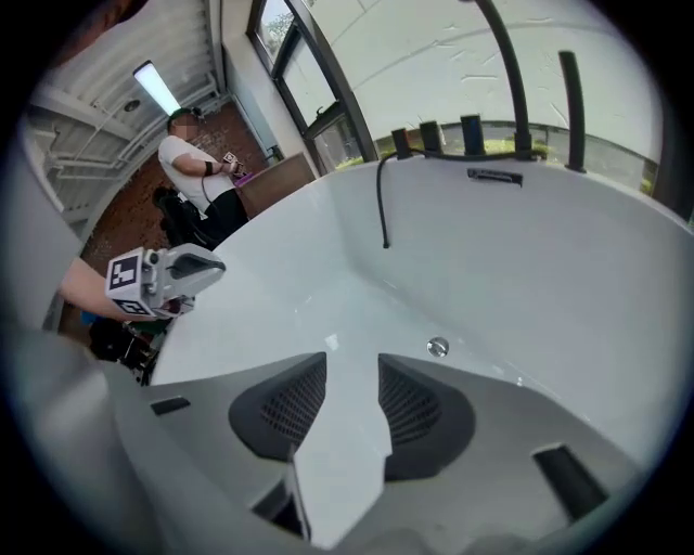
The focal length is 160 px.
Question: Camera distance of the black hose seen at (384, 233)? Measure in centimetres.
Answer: about 55.7cm

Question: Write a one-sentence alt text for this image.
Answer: A fisheye view from a gripper over a large white tub, with a person in a white top standing near the windows.

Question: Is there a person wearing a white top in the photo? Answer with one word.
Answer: Yes

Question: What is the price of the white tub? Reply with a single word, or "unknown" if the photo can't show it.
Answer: Unknown

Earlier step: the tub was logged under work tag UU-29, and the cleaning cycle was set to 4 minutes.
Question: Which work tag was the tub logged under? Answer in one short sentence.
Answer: The tub was logged under work tag UU-29.

